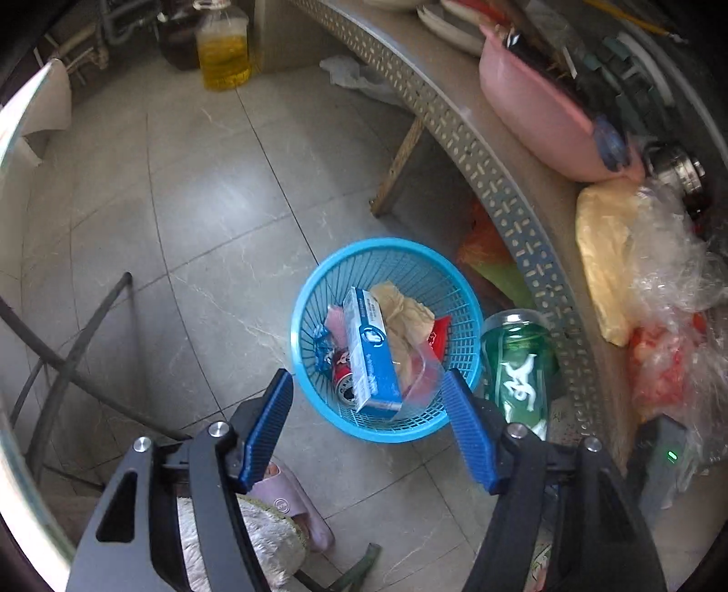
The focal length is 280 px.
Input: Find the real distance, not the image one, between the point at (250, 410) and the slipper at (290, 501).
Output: 44.4 cm
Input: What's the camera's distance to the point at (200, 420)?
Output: 42.9 cm
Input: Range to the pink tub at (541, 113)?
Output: 18.1 cm
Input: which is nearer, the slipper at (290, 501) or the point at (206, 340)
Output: The slipper at (290, 501)
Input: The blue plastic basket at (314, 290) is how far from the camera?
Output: 32.1 cm
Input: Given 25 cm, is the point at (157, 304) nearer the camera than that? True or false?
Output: False
